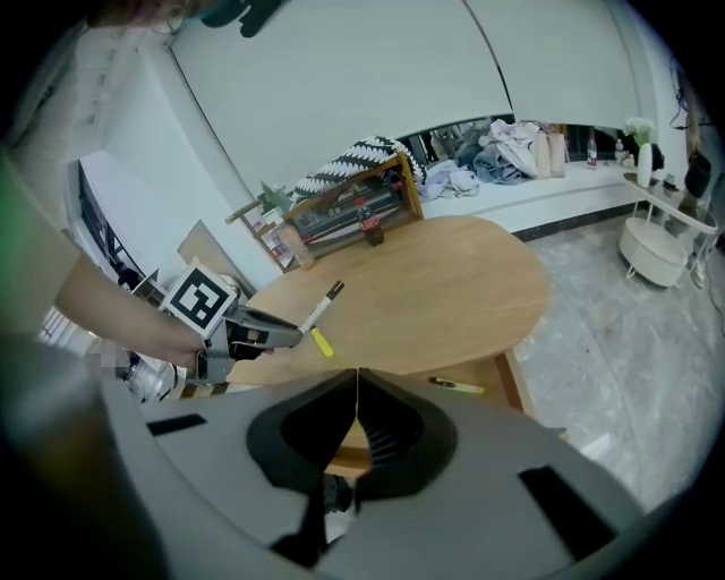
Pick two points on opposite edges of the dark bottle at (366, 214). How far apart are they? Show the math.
Actual size ≈ 15.8 cm
Opposite edges: (360, 197), (376, 244)
Apparent size = sqrt((376 - 360)^2 + (244 - 197)^2) = 50 px
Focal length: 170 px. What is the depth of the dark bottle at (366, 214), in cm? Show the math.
Depth = focal length * actual size / apparent size = 170 * 15.8 / 50 = 53.7 cm
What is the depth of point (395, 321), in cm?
31.1
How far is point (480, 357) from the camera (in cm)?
20.0
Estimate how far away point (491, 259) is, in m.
0.306
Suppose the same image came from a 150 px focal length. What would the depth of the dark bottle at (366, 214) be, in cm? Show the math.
Depth = focal length * actual size / apparent size = 150 * 15.8 / 50 = 47.4 cm
